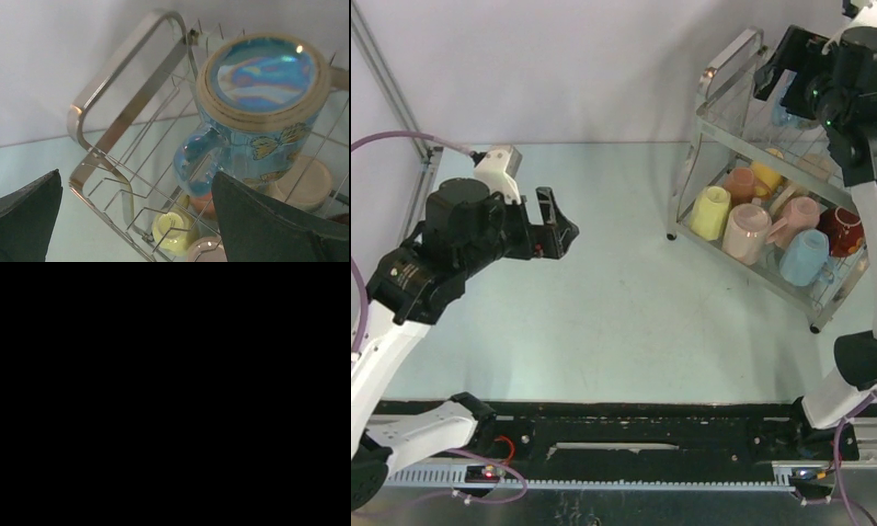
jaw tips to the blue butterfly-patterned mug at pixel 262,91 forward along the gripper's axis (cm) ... 5.4
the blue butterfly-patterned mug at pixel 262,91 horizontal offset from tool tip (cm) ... right: 8.3
